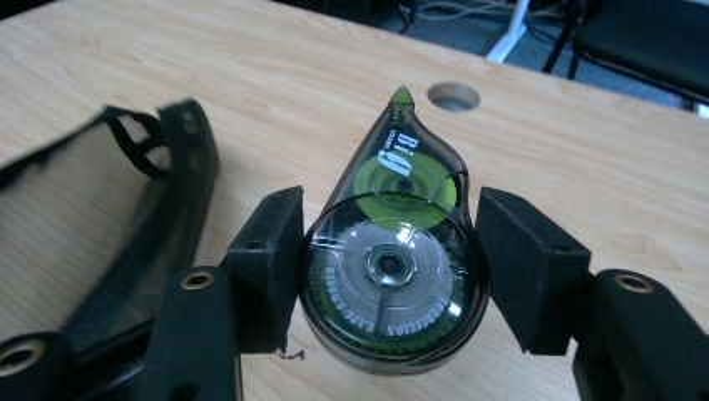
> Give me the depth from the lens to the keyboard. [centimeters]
Not in this picture
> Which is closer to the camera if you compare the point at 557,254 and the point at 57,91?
The point at 557,254
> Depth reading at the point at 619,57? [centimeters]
75.4 centimetres
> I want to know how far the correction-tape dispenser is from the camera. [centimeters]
8.0 centimetres
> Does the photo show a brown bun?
No
